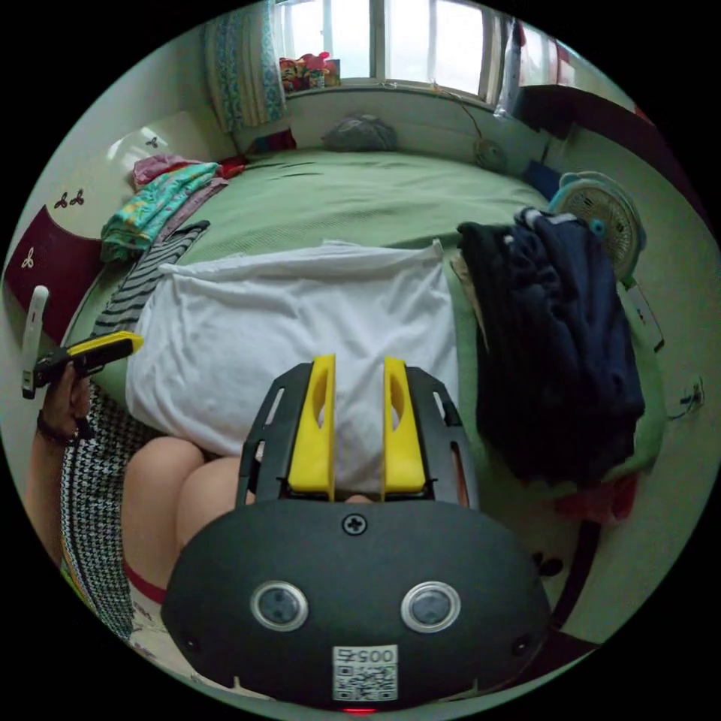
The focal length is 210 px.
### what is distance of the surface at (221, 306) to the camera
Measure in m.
0.306m

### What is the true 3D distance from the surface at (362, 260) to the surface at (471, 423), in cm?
28.3cm

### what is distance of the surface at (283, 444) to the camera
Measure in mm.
70mm

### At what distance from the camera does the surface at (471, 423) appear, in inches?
8.8in

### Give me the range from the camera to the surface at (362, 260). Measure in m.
0.315m

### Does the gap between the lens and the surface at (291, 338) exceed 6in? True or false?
true

